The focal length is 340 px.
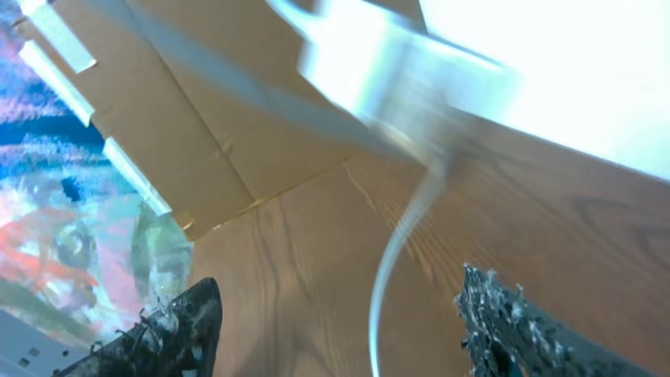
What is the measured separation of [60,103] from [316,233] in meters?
0.642

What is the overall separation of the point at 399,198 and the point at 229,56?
50.2cm

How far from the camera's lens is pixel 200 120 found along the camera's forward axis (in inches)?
32.46

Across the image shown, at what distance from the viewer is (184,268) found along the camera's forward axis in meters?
0.986

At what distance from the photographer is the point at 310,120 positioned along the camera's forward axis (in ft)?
2.910

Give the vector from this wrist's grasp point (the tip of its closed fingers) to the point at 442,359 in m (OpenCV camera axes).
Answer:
(0.131, 0.170, 0.304)

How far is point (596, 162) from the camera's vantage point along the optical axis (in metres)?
0.548

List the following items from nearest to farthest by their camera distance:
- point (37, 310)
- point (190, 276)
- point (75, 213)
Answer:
point (190, 276) < point (75, 213) < point (37, 310)

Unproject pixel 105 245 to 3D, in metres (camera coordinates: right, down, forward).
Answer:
(-0.611, 0.159, 0.909)

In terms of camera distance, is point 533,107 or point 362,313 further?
point 533,107

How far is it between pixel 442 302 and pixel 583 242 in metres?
0.201

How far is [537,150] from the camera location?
638 mm

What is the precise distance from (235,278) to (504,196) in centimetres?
54.2

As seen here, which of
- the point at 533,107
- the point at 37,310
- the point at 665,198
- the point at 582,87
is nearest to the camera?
the point at 665,198

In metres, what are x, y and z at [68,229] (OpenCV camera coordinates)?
(-0.681, 0.112, 0.870)

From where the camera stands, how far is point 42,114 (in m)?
0.752

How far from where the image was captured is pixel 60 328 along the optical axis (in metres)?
0.973

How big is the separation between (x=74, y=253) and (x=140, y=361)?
1076 mm

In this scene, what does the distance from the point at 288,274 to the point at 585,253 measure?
1.535ft

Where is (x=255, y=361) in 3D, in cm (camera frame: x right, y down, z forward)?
(-11.5, 26.5, 51.2)

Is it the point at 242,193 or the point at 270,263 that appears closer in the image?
the point at 270,263

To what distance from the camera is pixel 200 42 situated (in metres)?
0.755

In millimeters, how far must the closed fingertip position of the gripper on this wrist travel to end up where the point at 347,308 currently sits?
453

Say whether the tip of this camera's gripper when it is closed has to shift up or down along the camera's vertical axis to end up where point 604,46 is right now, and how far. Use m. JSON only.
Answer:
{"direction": "up", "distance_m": 0.230}

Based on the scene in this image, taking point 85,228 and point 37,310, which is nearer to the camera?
point 85,228

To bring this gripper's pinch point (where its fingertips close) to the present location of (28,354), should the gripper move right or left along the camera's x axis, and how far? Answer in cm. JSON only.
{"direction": "left", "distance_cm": 29.4}

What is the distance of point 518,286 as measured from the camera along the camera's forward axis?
1.419 ft
